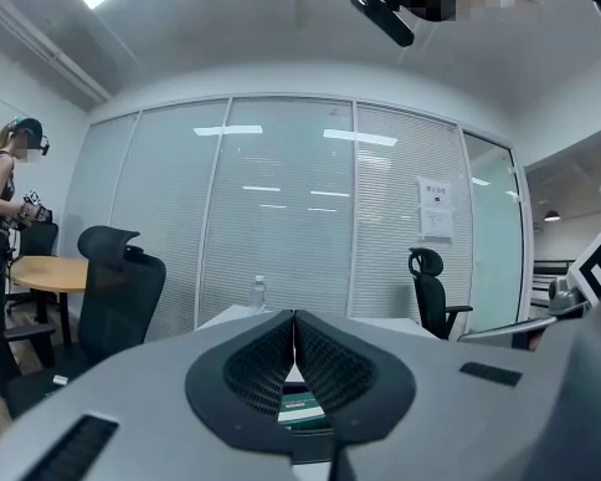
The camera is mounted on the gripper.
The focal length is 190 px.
Estimate the camera's range to the spot at [173, 220].
a. 0.90 m
b. 1.27 m
=> b
How much distance separates the camera from the spot at [391, 172]?
a. 0.65 m
b. 1.29 m
=> b
Estimate how far from the lens the spot at [376, 194] is.
a. 1.28 m
b. 0.59 m
=> a
What's the distance to the spot at [137, 208] from the camera position?
a. 0.60 m
b. 0.29 m
c. 1.28 m
=> c
Where along the depth axis is the spot at [210, 229], counting from the camera?
a. 1.27 m
b. 0.65 m
=> a
how far is it the spot at [210, 121] to the spot at [414, 285]
a. 1.30 m
b. 5.43 m
c. 3.37 m
d. 2.10 m
=> d
what is distance between the spot at [210, 229] and the spot at [137, 208]
a. 0.79 m
b. 0.47 m
c. 0.28 m
=> a
In this picture, how far from the camera is the spot at [414, 285]?
a. 11.10 m
b. 5.36 m
c. 1.25 m
d. 2.59 m
=> c
